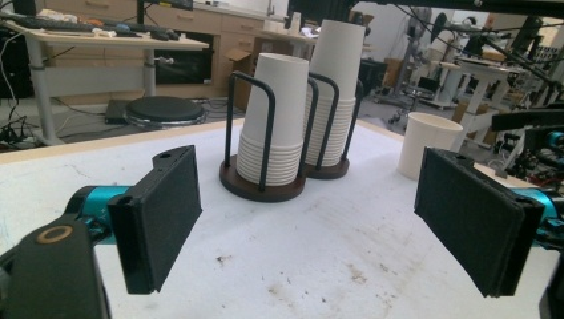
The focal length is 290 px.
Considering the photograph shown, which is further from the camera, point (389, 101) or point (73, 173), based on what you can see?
point (389, 101)

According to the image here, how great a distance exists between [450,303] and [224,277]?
0.186 metres

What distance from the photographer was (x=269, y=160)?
317 mm

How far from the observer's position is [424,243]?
0.304 m

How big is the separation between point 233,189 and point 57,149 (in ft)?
0.760

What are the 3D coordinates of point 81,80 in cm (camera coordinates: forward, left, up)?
(162.0, 113.4, 44.9)

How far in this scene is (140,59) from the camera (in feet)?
6.874

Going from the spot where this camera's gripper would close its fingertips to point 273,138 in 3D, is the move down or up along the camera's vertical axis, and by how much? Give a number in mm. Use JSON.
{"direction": "up", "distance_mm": 30}

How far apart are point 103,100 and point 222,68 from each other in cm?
111.3

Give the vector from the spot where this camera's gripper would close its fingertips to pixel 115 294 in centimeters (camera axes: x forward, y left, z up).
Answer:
(8.2, 12.4, -8.5)

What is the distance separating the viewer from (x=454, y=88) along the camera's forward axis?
3729 millimetres

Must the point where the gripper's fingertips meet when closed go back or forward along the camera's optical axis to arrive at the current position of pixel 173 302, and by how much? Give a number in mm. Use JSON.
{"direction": "forward", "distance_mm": 84}

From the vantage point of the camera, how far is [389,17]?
13.081 ft

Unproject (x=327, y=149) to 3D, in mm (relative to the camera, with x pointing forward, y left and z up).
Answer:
(391, -62, 14)

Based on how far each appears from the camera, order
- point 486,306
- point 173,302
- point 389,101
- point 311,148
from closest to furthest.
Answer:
point 173,302
point 486,306
point 311,148
point 389,101

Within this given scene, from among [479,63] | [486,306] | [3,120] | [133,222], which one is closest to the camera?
[133,222]

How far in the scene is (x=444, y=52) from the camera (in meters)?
3.451

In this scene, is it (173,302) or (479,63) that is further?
(479,63)

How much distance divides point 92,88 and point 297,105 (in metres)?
1.806

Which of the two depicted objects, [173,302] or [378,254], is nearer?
[173,302]

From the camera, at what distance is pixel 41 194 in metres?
0.276

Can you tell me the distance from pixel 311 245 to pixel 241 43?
2922mm

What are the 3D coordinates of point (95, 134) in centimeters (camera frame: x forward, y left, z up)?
(181.4, 118.4, 15.7)

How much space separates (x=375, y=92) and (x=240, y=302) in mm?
4038

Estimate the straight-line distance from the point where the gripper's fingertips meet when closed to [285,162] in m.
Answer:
0.214

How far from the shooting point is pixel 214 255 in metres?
0.242

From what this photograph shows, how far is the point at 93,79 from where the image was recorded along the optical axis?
1.664 meters
